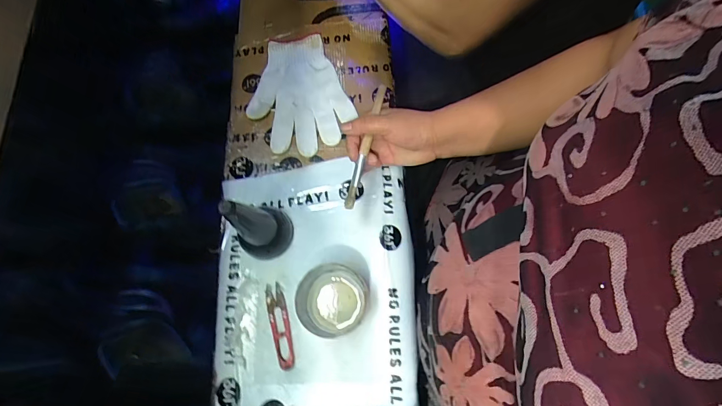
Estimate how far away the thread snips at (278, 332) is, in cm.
46.2
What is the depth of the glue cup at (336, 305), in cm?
44.2
